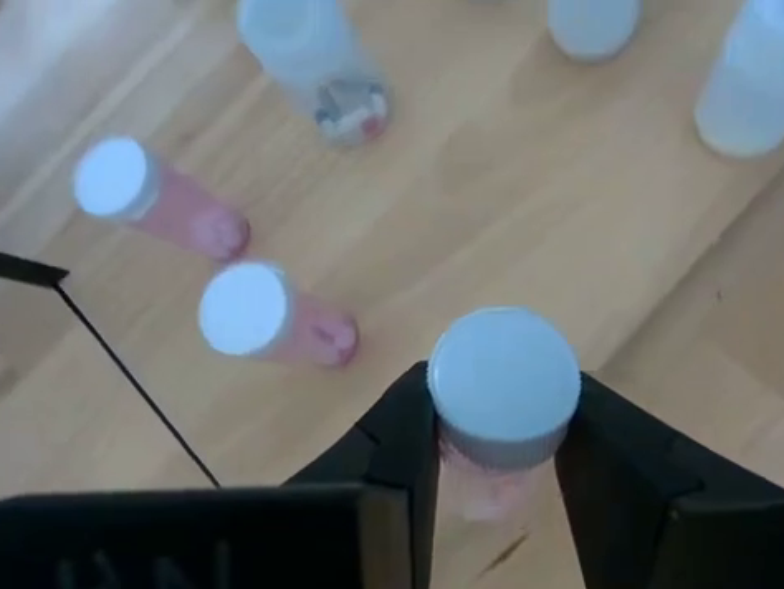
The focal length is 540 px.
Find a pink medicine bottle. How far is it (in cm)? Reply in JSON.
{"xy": [501, 371], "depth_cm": 9.2}
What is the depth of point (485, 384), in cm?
9.1
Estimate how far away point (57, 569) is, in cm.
3.6
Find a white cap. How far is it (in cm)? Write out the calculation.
Pixel: (247, 296)
Edges: (199, 308), (293, 308)
Span in pixels = 293 − 199 = 94 px
Actual span ≈ 2.8 cm
Depth = focal length × actual span ÷ span in pixels = 540 × 2.8 ÷ 94 = 16.1 cm
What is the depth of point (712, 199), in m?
0.19
